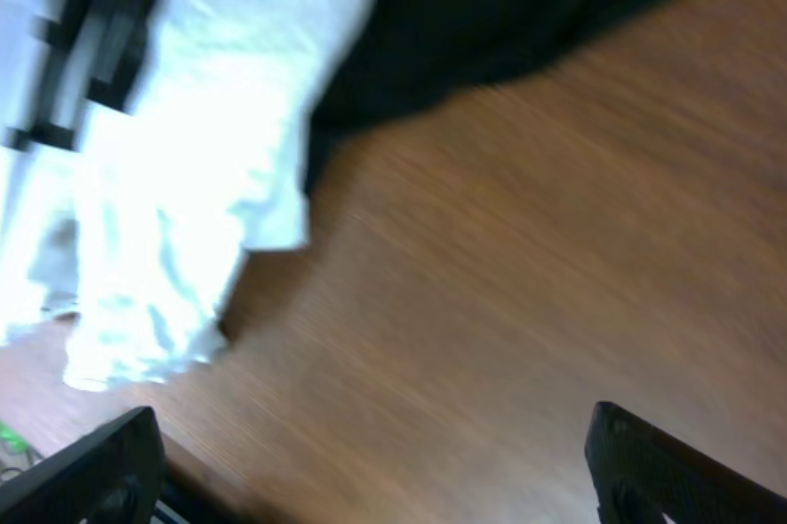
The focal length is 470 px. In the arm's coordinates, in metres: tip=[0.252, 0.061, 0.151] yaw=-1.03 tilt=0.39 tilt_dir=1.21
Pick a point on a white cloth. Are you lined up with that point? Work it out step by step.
White cloth: at (107, 232)
Spot straight below the gripper: (452, 283)
Error right in the picture ≈ -0.161 m
Error up in the picture ≈ 0.027 m
Picture right, in the arm's axes = (cos(yaw), sin(yaw)) = (cos(-1.03), sin(-1.03)) = (0.515, -0.857)
Picture up, in the arm's axes = (-sin(yaw), cos(yaw)) = (0.857, 0.515)
Move = error right * picture right + error up * picture up = -0.161 * (0.515, -0.857) + 0.027 * (0.857, 0.515) = (-0.060, 0.152) m
New position = tip + move = (0.252, 0.061) + (-0.060, 0.152) = (0.192, 0.213) m
Length of the move = sqrt((-0.060)^2 + 0.152^2) = 0.163 m
Lined up (within 0.02 m)? 0.163 >= 0.02, so no
